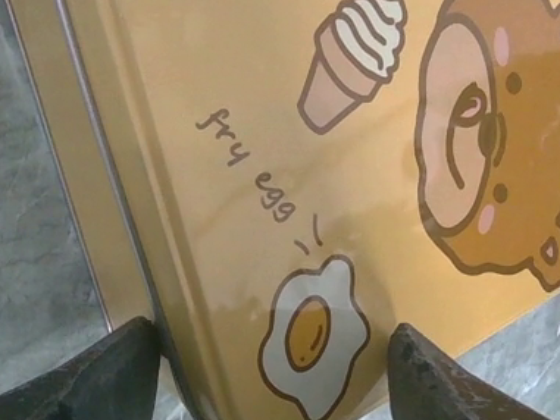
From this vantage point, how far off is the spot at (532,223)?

approximately 17.9 centimeters

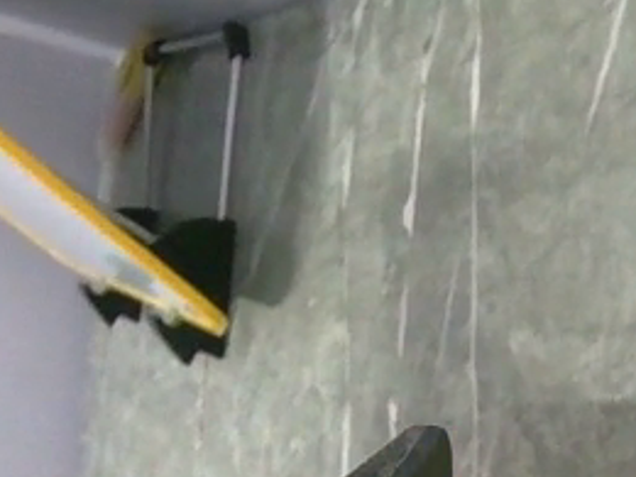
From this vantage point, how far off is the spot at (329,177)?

approximately 46.2 centimeters

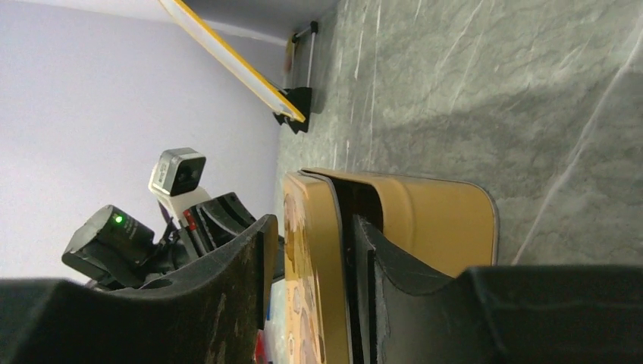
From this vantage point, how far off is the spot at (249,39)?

approximately 75.7 centimeters

